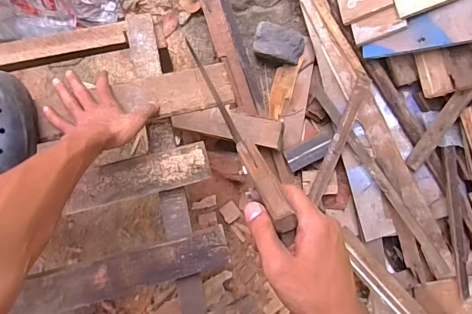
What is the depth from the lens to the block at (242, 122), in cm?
85.1
